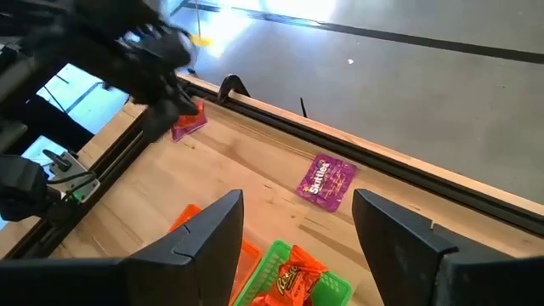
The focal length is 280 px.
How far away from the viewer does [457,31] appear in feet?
5.500

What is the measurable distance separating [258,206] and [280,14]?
2.265 m

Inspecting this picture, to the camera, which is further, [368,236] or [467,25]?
[467,25]

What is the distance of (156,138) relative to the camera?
0.364m

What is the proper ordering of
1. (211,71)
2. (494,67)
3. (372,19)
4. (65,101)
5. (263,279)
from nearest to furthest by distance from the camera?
(263,279)
(494,67)
(372,19)
(211,71)
(65,101)

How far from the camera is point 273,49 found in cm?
210.8

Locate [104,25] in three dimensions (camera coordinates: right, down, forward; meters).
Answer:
(-0.185, -0.138, 0.292)

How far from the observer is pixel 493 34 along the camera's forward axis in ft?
5.213

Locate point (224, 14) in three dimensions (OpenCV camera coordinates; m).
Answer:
(-0.511, -1.337, 2.619)

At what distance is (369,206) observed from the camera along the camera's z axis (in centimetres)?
9.1

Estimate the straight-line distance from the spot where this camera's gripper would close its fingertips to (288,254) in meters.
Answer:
0.275

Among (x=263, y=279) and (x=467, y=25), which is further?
(x=467, y=25)

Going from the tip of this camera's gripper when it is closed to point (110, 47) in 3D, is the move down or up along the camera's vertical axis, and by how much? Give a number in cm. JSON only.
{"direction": "up", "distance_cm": 14.3}

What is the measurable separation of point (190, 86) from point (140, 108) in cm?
14.4

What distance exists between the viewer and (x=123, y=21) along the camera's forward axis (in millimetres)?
294

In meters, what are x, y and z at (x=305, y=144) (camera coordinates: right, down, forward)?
(0.049, -0.017, 0.499)

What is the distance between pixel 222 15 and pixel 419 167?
8.816 feet

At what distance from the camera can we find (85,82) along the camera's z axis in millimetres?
2557

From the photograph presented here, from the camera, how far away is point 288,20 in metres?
2.254

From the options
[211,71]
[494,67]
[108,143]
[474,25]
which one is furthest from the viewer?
[211,71]

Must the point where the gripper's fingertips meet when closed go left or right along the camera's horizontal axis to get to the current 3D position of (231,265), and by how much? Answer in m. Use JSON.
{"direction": "left", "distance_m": 0.025}

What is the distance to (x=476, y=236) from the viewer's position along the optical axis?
35.1cm

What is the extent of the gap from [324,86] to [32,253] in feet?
5.181

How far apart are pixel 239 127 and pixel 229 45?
1.969m

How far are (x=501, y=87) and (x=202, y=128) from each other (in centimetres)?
155.7

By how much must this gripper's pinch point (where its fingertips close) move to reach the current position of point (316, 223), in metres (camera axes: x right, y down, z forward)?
(0.047, 0.087, 0.311)

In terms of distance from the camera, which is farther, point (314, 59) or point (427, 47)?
point (314, 59)
